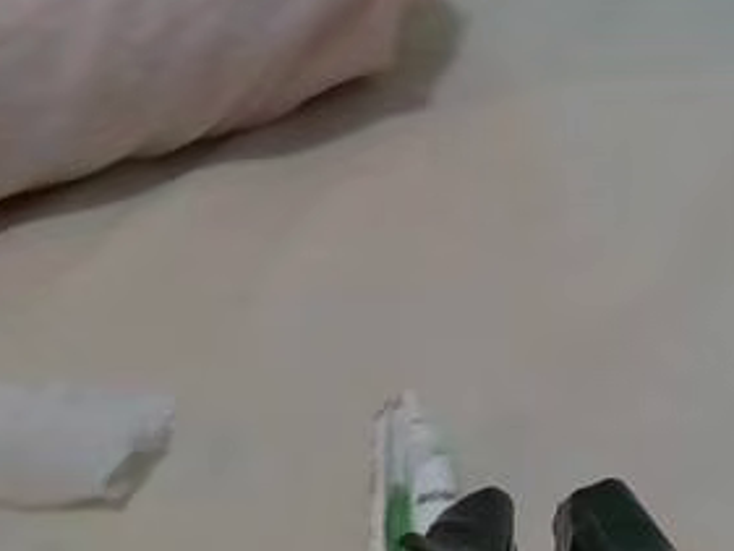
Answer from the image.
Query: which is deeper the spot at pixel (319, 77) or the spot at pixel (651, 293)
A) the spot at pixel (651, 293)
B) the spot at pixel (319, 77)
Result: B
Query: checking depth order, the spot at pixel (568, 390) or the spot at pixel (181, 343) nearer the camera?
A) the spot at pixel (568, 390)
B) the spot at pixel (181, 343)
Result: A
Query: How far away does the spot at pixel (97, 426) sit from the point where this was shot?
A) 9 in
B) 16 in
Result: B
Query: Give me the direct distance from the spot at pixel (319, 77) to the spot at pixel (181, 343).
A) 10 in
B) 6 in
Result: B
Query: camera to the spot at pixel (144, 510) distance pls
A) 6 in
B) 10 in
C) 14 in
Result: C
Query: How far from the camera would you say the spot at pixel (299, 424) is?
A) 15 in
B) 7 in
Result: A
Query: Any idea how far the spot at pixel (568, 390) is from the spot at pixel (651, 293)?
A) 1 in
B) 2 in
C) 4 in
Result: B
